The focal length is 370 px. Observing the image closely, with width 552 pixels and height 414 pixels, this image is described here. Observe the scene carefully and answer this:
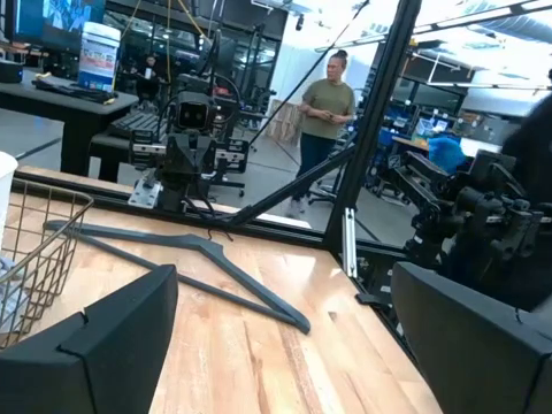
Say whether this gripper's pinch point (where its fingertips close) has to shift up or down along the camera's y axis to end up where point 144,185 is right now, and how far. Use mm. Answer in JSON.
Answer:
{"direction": "up", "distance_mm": 68}

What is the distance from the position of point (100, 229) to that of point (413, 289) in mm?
617

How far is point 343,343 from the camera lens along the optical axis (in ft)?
1.706

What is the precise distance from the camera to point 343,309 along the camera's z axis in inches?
23.99

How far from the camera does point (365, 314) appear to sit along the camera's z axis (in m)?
0.617

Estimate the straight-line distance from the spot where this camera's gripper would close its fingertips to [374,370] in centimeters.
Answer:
43.6

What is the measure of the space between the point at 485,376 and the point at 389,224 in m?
4.986

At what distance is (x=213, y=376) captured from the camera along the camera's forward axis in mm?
391

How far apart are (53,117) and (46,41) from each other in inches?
9.37

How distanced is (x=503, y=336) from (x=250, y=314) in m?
0.476

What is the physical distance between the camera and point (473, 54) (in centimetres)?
511.2

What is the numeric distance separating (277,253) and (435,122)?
17.337 feet

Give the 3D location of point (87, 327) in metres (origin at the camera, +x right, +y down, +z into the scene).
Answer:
(-0.034, 0.022, 0.065)

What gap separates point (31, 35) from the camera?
37.13 inches

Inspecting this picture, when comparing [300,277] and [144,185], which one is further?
[144,185]

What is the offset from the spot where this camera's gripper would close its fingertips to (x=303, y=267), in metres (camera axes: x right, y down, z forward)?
(0.048, 0.097, 0.614)

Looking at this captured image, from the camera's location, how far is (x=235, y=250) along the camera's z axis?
712mm

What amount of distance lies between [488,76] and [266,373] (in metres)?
5.855

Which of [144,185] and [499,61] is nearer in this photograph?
[144,185]

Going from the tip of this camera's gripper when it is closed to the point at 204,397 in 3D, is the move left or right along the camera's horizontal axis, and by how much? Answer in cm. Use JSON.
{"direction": "left", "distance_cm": 7.4}

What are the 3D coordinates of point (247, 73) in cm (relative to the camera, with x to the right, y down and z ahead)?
(-37.6, -173.1, 481.3)

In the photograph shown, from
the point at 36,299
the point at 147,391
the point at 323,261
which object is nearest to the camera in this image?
the point at 147,391

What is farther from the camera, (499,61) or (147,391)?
(499,61)

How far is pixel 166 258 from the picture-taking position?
606 mm

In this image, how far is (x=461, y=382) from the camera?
0.080 meters

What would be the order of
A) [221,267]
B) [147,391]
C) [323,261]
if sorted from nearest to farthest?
[147,391] < [221,267] < [323,261]

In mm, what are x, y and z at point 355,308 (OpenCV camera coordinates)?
(130, 169, 625)
